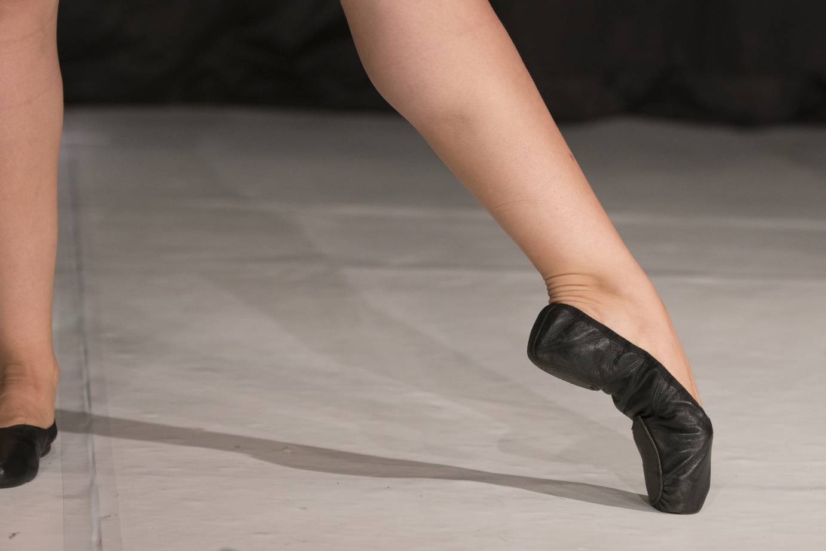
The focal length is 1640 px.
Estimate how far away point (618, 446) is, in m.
1.583
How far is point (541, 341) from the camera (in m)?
1.360
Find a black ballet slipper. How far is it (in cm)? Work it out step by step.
Position in the image: (635, 398)
Opposite edges: (547, 306), (708, 490)
Size in the image = √((708 − 547)² + (490 − 306)²) = 244 px
Physical size ≈ 20.5 cm
Depth = focal length × physical size ÷ size in the image = 1640 × 20.5 ÷ 244 = 137.8 cm
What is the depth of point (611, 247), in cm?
139.3
